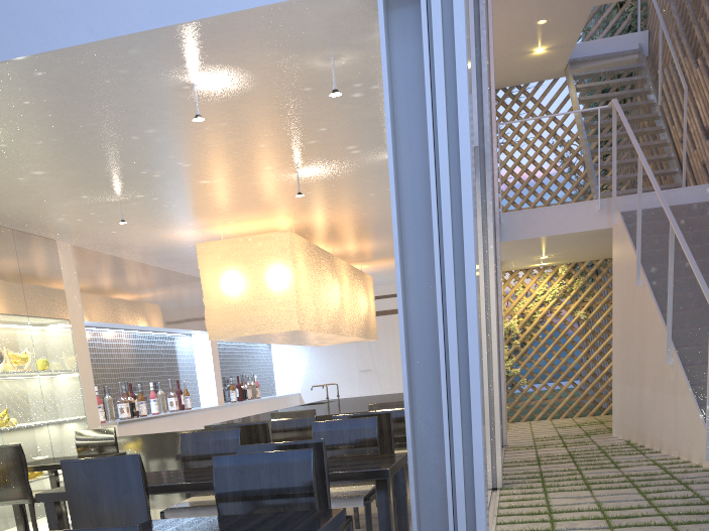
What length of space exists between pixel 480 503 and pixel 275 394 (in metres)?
5.96

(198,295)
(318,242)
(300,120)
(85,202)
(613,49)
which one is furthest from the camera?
(613,49)

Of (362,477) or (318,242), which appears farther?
(318,242)

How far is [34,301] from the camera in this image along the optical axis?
3.68m

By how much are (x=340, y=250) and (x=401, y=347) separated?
3.45 metres

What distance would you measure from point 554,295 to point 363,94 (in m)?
5.25

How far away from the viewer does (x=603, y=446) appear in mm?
4825

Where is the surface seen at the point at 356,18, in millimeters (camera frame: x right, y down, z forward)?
(0, -459, 2031)

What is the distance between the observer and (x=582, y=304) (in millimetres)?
7398

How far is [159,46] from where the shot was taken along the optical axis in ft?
6.70

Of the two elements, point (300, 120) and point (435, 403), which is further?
point (300, 120)

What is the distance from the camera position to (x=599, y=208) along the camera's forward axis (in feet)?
18.2

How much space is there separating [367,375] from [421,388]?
567cm

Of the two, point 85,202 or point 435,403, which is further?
point 85,202

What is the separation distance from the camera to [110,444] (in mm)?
3574

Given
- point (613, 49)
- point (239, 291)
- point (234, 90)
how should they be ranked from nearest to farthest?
point (234, 90) → point (239, 291) → point (613, 49)

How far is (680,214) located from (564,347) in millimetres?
2170

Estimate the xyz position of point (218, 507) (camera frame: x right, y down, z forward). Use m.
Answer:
(-0.25, 0.42, 1.49)

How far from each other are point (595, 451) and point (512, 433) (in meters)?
1.66

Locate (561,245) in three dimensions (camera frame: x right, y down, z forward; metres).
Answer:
(1.38, -0.10, 6.13)

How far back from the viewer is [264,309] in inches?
157

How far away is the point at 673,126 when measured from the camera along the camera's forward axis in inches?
250

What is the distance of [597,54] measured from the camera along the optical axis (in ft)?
23.8
